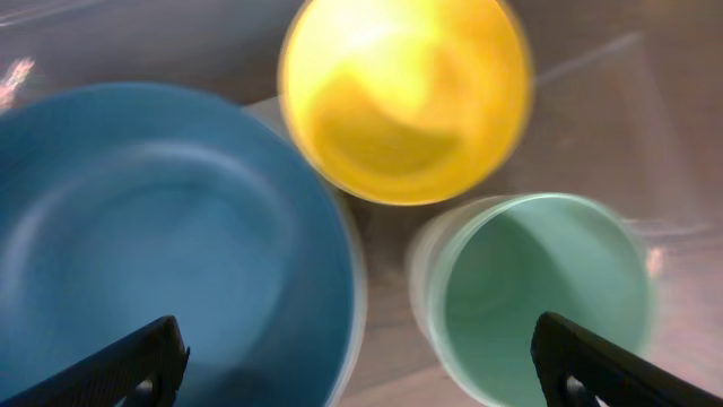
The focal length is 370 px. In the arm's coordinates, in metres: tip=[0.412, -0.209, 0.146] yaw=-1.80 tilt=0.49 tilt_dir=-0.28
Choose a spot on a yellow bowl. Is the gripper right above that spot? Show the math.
Yellow bowl: pixel (404, 71)
Going straight down, the gripper lands at: (356, 278)
Error right in the image ≈ 0.029 m
Error up in the image ≈ 0.121 m
Image right, in the arm's axes = (cos(yaw), sin(yaw)) = (cos(-1.80), sin(-1.80)) = (-0.227, -0.974)
Image up, in the arm's axes = (-sin(yaw), cos(yaw)) = (0.974, -0.227)
Move = error right × image right + error up × image up = 0.029 × (-0.227, -0.974) + 0.121 × (0.974, -0.227) = (0.111, -0.056) m
Target = tip + move = (0.412, -0.209) + (0.111, -0.056) = (0.523, -0.265) m
Distance to move = √(0.111² + (-0.056)²) = 0.124 m
Lined up (within 0.02 m)? 0.124 ≥ 0.02, so no
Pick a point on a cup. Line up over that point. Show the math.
Cup: pixel (521, 256)
Going straight down, the gripper lands at: (356, 278)
Error right in the image ≈ 0.105 m
Error up in the image ≈ 0.007 m
Image right, in the arm's axes = (cos(yaw), sin(yaw)) = (cos(-1.80), sin(-1.80)) = (-0.227, -0.974)
Image up, in the arm's axes = (-sin(yaw), cos(yaw)) = (0.974, -0.227)
Move = error right × image right + error up × image up = 0.105 × (-0.227, -0.974) + 0.007 × (0.974, -0.227) = (-0.017, -0.104) m
Target = tip + move = (0.412, -0.209) + (-0.017, -0.104) = (0.395, -0.313) m
Distance to move = √((-0.017)² + (-0.104)²) = 0.105 m
Lined up to begin with (within 0.02 m)? 0.105 ≥ 0.02, so no
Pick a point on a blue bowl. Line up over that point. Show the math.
Blue bowl: pixel (172, 216)
Going straight down, the gripper lands at: (356, 278)
Error right in the image ≈ -0.107 m
Error up in the image ≈ 0.029 m
Image right, in the arm's axes = (cos(yaw), sin(yaw)) = (cos(-1.80), sin(-1.80)) = (-0.227, -0.974)
Image up, in the arm's axes = (-sin(yaw), cos(yaw)) = (0.974, -0.227)
Move = error right × image right + error up × image up = -0.107 × (-0.227, -0.974) + 0.029 × (0.974, -0.227) = (0.053, 0.098) m
Target = tip + move = (0.412, -0.209) + (0.053, 0.098) = (0.465, -0.111) m
Distance to move = √(0.053² + 0.098²) = 0.111 m
Lined up to begin with (within 0.02 m)? 0.111 ≥ 0.02, so no
